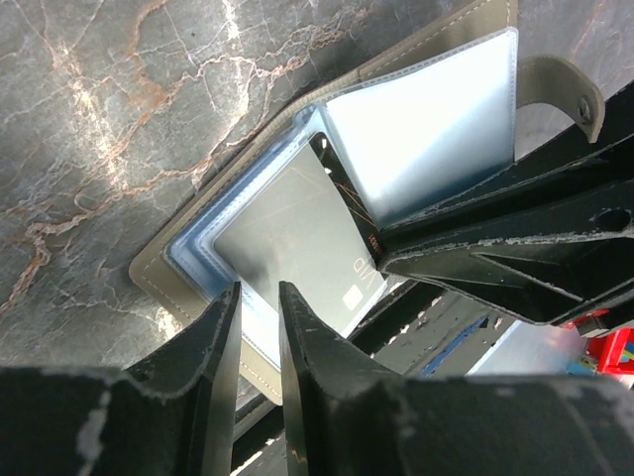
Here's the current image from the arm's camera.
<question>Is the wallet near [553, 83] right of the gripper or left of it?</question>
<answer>Right.</answer>
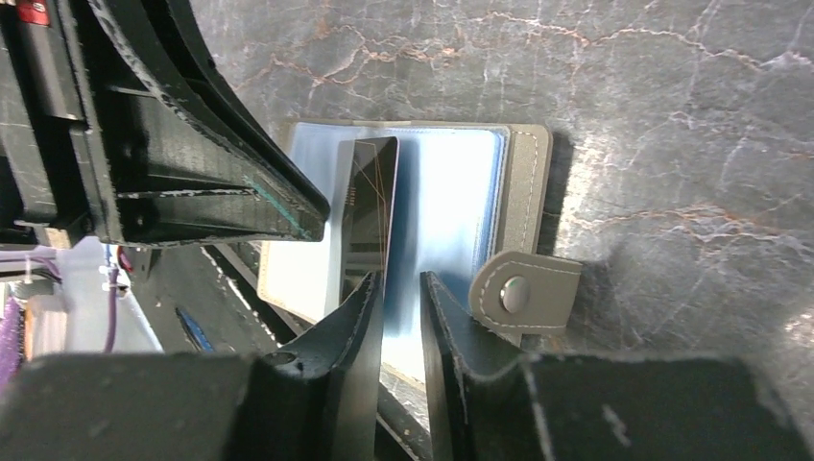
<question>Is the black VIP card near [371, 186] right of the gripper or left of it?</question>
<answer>Left.</answer>
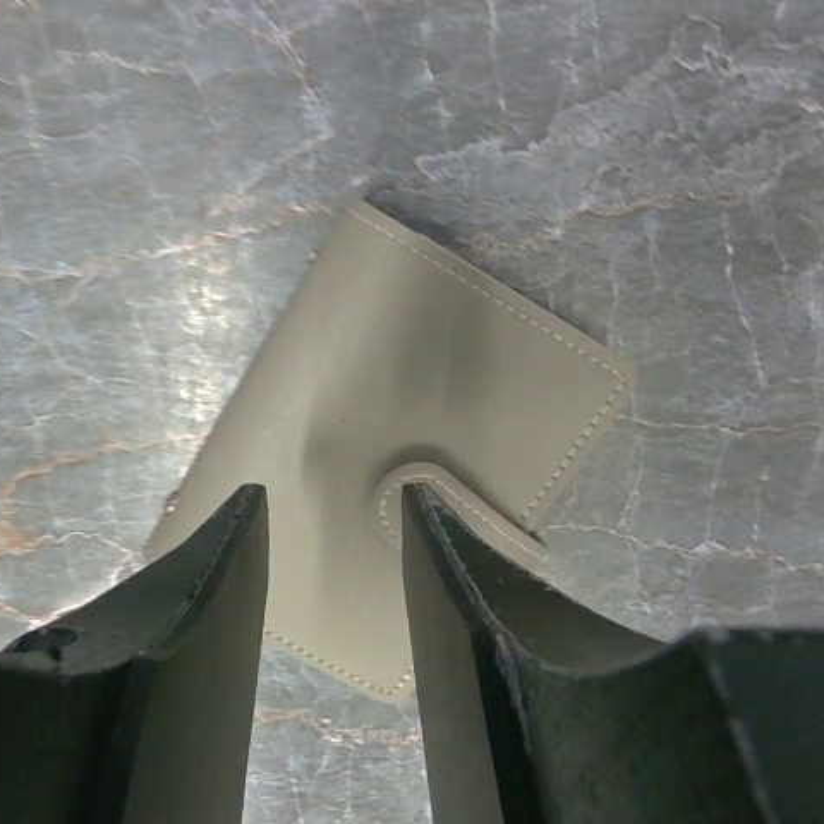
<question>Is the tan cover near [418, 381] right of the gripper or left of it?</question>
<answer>Right.</answer>
